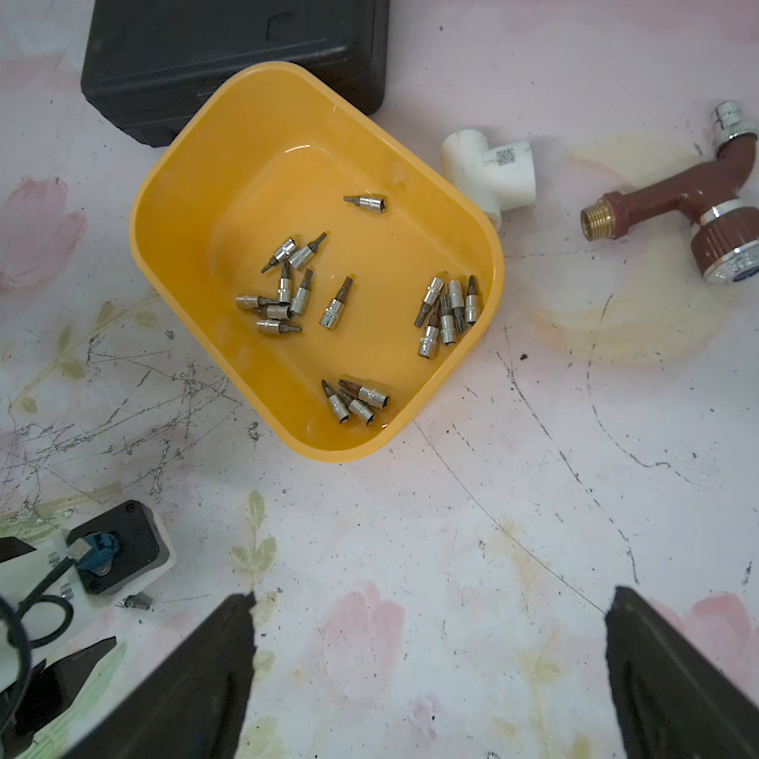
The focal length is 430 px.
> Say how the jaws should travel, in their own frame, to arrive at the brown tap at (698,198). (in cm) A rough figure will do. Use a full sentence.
You'd move 16 cm to the right, 6 cm up and 21 cm forward.
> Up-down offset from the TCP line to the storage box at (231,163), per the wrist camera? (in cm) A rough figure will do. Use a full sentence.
In the wrist view, the vertical jog that puts the tool tip in line with the storage box at (231,163) is 7 cm up.
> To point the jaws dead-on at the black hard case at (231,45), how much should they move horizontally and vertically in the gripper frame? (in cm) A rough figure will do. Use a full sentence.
In the plane perpendicular to the gripper's axis, the tool must move to align with the black hard case at (231,45) by 14 cm to the left and 14 cm up.
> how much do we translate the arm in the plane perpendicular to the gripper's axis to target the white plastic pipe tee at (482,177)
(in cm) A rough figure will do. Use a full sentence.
Getting the TCP in line with the white plastic pipe tee at (482,177) takes 3 cm to the right and 7 cm up.
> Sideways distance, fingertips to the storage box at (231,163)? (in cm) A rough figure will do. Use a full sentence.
With respect to the gripper tips, the lateral displacement of the storage box at (231,163) is 15 cm to the left.
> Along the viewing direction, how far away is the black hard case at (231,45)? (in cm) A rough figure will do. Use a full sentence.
Along the camera's viewing axis, the black hard case at (231,45) is 30 cm out.
